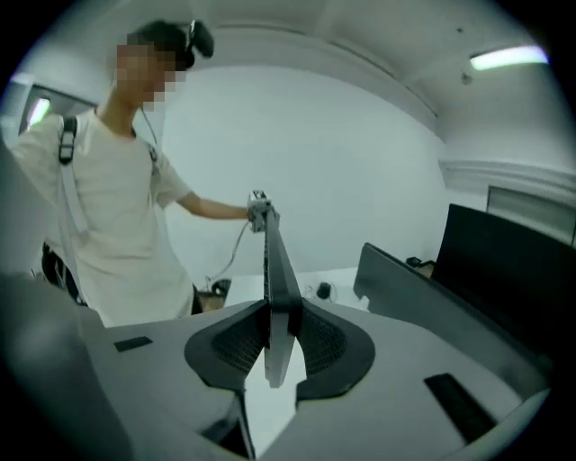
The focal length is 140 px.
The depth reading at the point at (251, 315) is 80 mm.
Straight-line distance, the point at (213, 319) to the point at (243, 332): 20 mm.
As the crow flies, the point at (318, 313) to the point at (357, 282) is 602 mm.
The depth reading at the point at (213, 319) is 65 mm.
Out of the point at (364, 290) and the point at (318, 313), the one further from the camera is the point at (364, 290).
